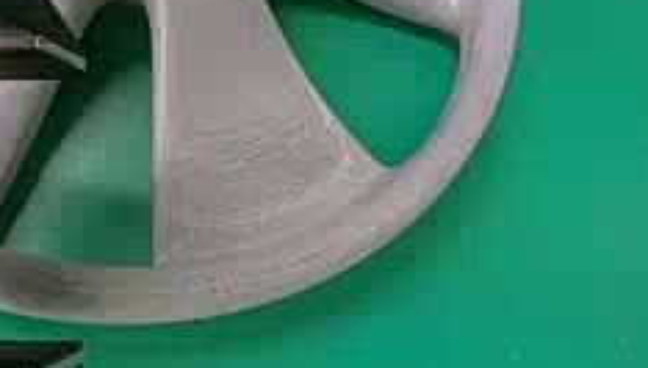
Input: If you measured from the camera, would the surface at x=139, y=40 or the surface at x=494, y=164 be closer?
Output: The surface at x=139, y=40
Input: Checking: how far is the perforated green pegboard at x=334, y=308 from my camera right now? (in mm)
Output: I can't find the perforated green pegboard in this picture.
Input: What is the distance between the camera and the gray wheel at x=236, y=123? (in mm)
Output: Approximately 214 millimeters
Input: The surface at x=366, y=344 — depth? (in mm)
Output: Approximately 232 millimeters
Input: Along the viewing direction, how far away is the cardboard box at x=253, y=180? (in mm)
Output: I don't see the cardboard box anywhere in the frame.
